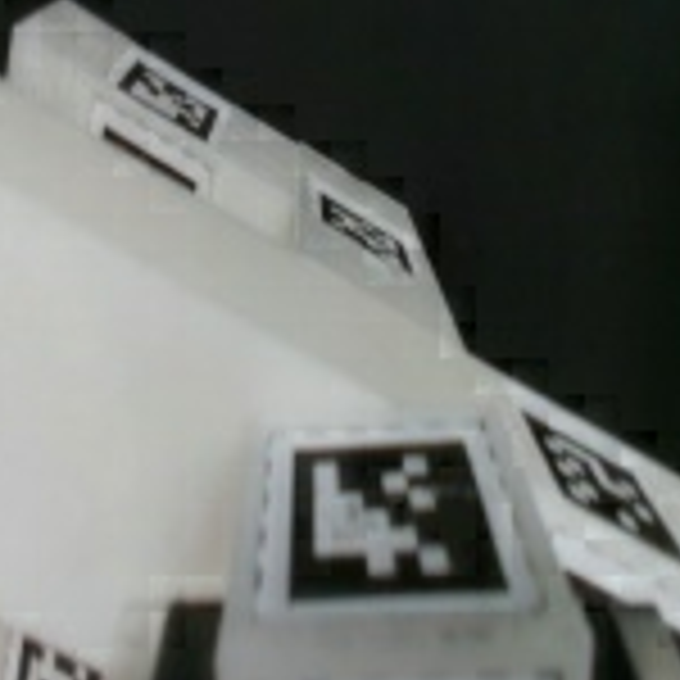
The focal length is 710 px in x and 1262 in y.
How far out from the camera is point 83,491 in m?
0.10

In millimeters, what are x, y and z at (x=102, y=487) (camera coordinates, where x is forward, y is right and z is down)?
(97, -32, 11)

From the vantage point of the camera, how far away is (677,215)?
189mm

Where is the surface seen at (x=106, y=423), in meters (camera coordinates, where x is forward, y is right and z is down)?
(0.096, -0.031, 0.006)

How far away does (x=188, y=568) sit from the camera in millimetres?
99

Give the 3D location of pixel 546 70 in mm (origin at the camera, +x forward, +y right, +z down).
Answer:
(180, 52, -38)

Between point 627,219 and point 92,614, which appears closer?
point 92,614

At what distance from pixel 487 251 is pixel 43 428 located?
0.399 feet

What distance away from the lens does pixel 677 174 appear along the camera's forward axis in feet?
0.61

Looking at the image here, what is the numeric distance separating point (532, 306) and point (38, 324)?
5.21 inches

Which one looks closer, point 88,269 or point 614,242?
point 88,269

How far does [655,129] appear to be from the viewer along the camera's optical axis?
184 millimetres

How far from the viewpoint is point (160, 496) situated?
0.321 feet

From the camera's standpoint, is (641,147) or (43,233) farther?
(641,147)

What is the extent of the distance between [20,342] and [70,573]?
0.063 ft

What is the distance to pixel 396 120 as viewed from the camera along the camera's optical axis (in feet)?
0.59

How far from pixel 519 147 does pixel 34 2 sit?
122mm

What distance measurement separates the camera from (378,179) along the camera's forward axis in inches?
7.18

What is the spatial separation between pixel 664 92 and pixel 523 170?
0.122 ft

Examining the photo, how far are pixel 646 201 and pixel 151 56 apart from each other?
12.7cm

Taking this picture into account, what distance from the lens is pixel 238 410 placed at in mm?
96
